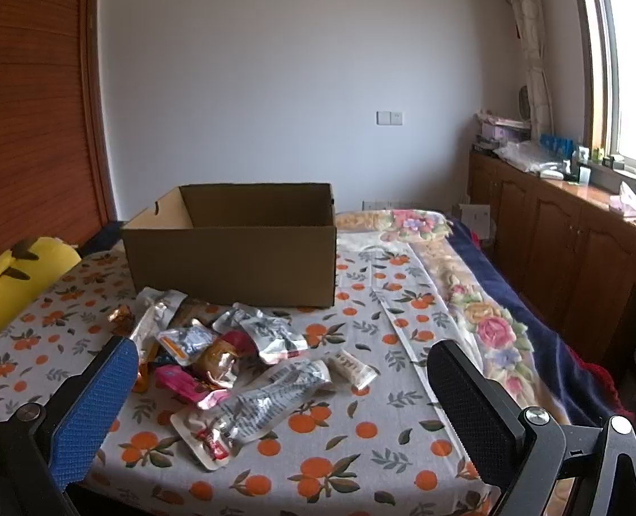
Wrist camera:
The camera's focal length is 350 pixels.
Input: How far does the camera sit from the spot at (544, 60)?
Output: 5.0 ft.
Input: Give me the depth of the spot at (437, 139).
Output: 7.1 ft.
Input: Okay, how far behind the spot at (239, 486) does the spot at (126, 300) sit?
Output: 0.8 ft.
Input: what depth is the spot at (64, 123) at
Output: 3.1 ft.
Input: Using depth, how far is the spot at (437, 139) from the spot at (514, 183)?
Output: 2.2 ft.
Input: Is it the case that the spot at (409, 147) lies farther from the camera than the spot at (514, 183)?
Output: Yes.
